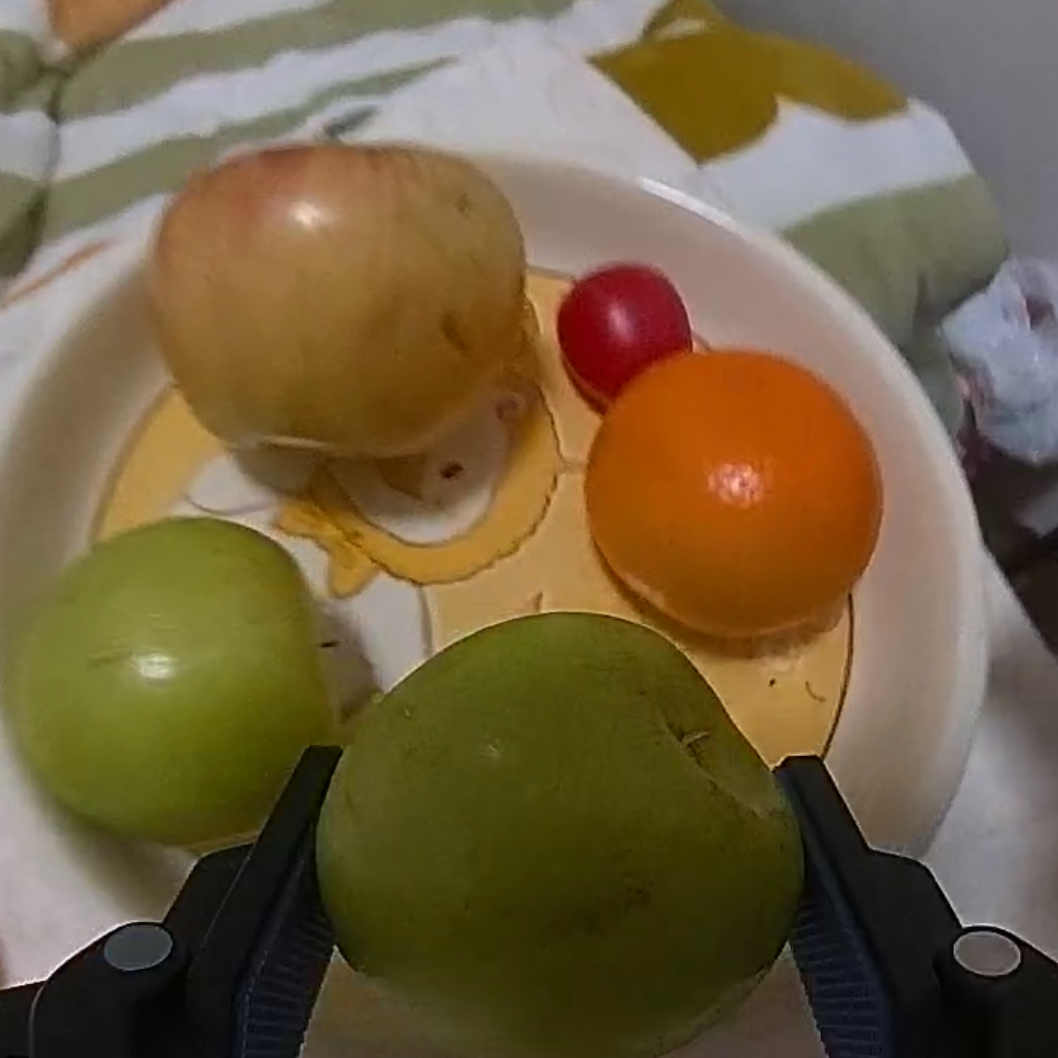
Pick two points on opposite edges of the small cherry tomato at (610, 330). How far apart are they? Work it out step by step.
Real span ≈ 3.0 cm
Opposite edges: (564, 364), (673, 286)
Span in pixels = √((673 − 564)² + (364 − 286)²) = 134 px
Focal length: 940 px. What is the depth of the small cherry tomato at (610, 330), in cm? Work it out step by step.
Depth = focal length × real span ÷ span in pixels = 940 × 3.0 ÷ 134 = 21.0 cm
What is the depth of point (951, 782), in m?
0.151
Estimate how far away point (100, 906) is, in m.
0.121
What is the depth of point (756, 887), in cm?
8.4
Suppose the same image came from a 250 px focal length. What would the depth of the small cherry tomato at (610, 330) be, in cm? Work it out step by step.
Depth = focal length × real span ÷ span in pixels = 250 × 3.0 ÷ 134 = 5.6 cm
